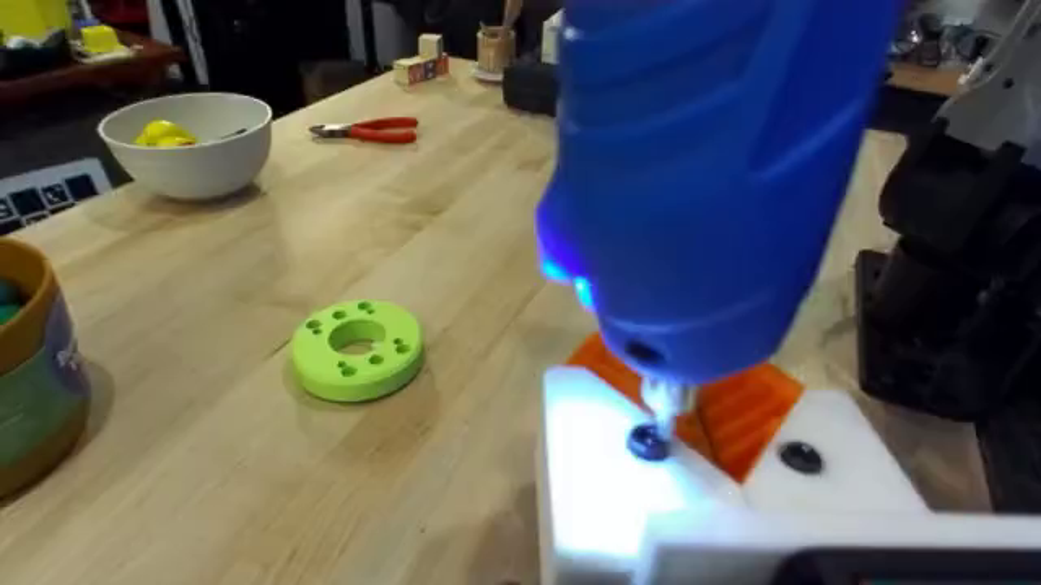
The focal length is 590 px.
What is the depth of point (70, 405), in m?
0.332
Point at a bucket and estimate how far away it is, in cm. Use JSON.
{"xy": [33, 382], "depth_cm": 30.1}
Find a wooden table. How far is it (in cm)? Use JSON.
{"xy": [246, 262], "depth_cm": 51.0}
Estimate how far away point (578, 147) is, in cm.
10.6
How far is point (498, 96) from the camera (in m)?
0.899
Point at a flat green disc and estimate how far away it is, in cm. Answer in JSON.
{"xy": [360, 348], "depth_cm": 42.0}
